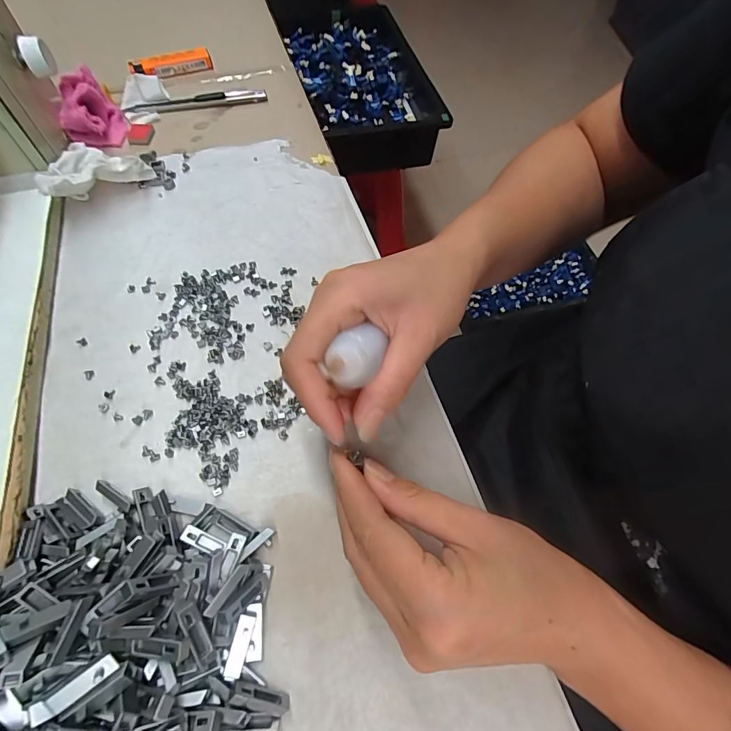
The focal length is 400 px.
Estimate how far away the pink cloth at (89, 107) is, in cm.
34.6
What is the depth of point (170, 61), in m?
0.405
